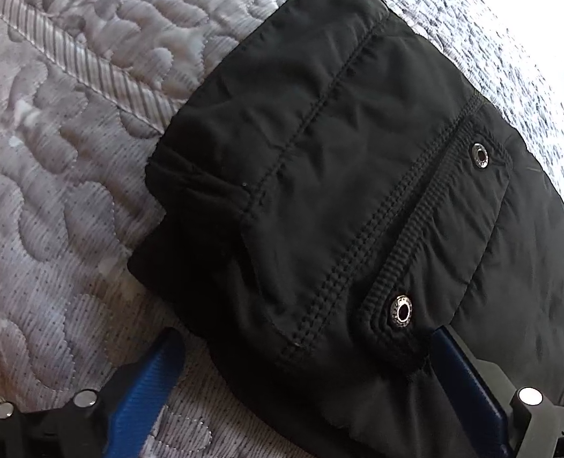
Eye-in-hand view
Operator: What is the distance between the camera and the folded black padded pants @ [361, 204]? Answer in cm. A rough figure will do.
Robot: around 11 cm
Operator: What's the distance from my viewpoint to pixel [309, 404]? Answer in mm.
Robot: around 99 mm
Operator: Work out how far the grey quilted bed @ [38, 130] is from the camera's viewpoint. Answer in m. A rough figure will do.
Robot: around 0.11 m
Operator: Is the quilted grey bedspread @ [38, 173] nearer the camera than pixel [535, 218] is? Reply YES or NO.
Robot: YES
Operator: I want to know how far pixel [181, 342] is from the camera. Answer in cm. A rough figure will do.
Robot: around 11 cm
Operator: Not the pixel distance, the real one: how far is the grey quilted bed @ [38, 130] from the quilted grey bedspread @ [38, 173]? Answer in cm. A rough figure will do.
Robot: around 2 cm
